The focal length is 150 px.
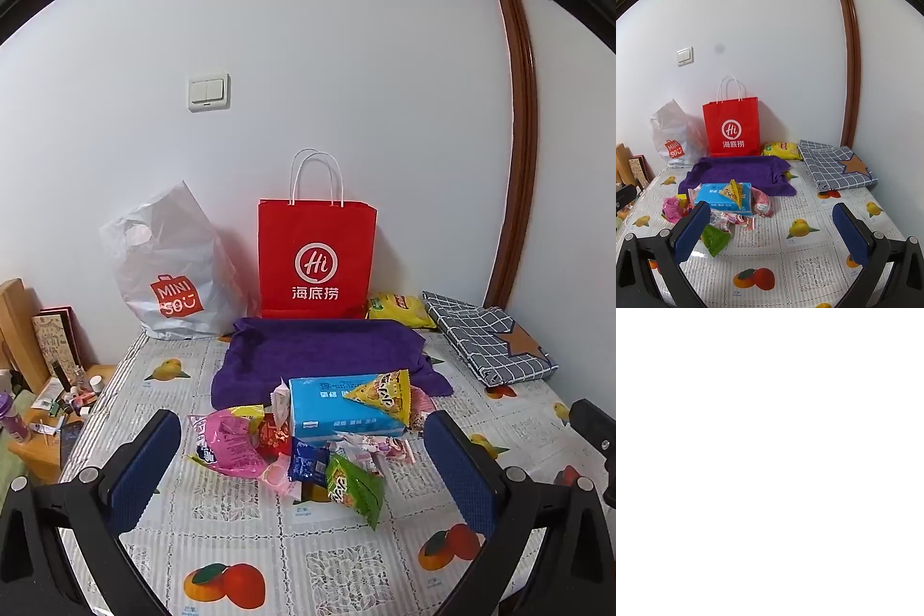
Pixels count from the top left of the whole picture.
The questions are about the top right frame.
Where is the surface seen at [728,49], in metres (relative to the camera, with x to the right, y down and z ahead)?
(-0.184, -0.465, 0.509)

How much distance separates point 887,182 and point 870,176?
0.078 metres

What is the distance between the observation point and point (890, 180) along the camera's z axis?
1.313 ft

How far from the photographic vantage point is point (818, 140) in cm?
75.0

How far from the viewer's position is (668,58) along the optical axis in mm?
474

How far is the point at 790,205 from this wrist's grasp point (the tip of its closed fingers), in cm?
30.6

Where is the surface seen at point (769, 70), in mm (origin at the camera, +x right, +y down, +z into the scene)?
(-2, -370, 574)

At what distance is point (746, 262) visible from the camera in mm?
245

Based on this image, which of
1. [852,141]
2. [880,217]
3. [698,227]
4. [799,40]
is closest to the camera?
[698,227]

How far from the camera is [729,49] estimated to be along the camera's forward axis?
510 mm

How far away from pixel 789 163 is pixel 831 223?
1.005ft

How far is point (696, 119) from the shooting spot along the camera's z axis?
64.8 cm

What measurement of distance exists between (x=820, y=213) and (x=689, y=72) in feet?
2.554

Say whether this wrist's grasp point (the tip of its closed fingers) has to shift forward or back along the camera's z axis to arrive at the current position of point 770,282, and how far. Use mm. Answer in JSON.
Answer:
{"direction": "forward", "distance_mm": 77}

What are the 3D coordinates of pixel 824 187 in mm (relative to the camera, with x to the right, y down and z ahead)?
(176, 106, 436)

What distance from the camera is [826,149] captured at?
2.279 ft

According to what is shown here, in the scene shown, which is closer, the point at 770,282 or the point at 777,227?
the point at 770,282

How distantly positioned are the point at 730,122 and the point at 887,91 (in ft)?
2.086

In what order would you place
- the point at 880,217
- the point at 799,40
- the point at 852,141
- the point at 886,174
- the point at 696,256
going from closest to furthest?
1. the point at 696,256
2. the point at 880,217
3. the point at 886,174
4. the point at 799,40
5. the point at 852,141

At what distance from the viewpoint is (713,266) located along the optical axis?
0.749 feet

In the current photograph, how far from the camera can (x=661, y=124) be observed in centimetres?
46.3

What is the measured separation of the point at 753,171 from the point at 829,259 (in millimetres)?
415

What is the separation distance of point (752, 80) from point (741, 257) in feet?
2.120

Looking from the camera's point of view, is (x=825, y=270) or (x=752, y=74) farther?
(x=752, y=74)

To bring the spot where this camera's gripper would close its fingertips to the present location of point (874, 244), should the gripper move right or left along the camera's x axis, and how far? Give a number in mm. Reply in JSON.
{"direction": "right", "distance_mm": 54}

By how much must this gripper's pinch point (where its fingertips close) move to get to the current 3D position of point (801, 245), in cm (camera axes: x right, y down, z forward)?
(6.9, 16.4, 15.1)

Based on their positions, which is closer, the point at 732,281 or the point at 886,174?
the point at 732,281
